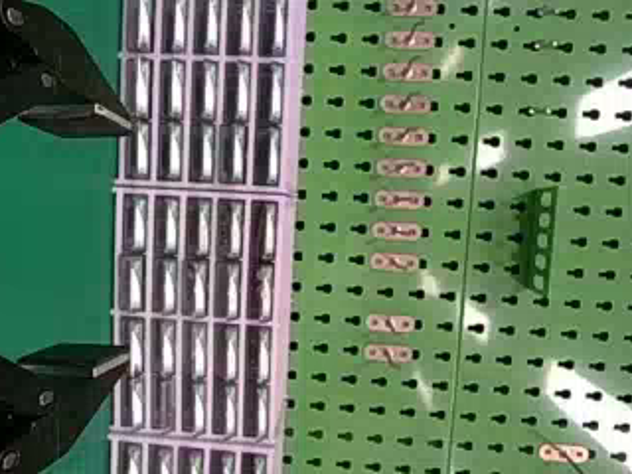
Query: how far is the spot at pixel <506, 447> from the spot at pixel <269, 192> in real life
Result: Roughly 56.8 cm.
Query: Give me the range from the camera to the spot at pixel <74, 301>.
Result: I'd say 49.9 cm.
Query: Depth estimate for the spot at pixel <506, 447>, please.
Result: Close to 69.2 cm.
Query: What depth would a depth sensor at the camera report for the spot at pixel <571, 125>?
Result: 65.8 cm or so.
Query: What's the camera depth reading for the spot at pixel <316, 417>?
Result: Approximately 70.8 cm.
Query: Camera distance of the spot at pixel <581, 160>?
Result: 66.1 cm.
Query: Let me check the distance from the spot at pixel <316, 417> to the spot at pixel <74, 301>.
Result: About 42.1 cm, straight-line.
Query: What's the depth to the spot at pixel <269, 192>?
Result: About 53.9 cm from the camera.
